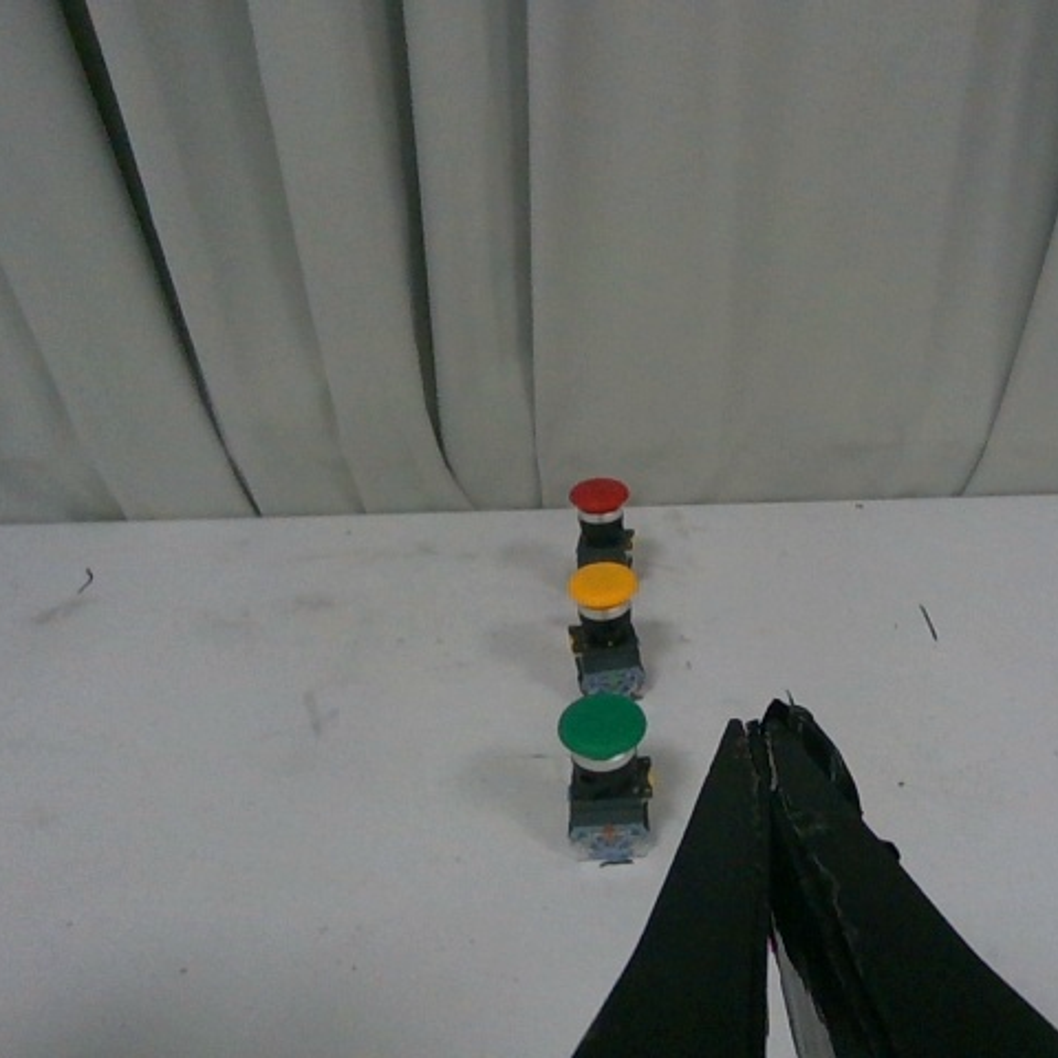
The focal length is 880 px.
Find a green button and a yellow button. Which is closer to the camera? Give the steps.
Green button: pixel (600, 726), depth ≈ 37.3 cm
Yellow button: pixel (600, 585), depth ≈ 46.8 cm
Comparison: 37.3 < 46.8
Answer: green button
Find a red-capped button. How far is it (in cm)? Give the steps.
Location: (596, 494)
Edge pixels: (569, 497), (627, 497)
Span in the image = 627 - 569 = 58 px
Real span ≈ 3.6 cm
Depth = focal length * real span / span in the image = 880 * 3.6 / 58 = 54.6 cm
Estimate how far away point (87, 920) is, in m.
0.388
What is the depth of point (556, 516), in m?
0.682
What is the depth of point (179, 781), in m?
0.459
